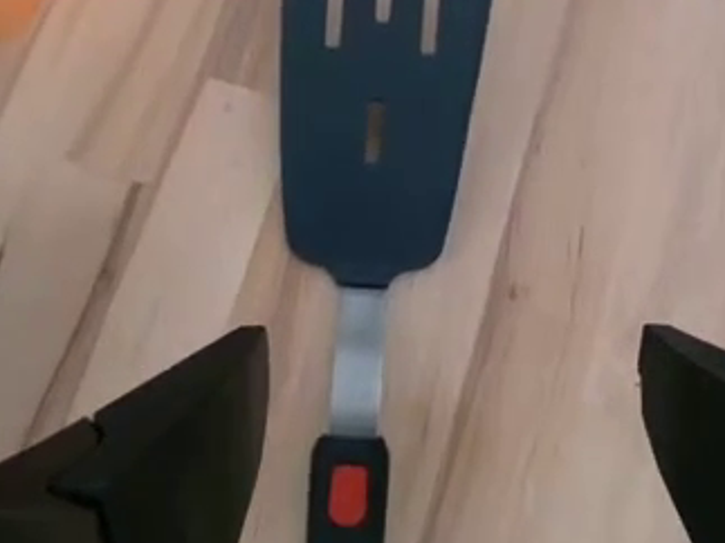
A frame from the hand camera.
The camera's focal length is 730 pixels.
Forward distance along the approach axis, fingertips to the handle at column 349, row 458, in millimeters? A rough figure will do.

about 104mm

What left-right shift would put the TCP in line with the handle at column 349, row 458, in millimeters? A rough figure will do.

left 25mm

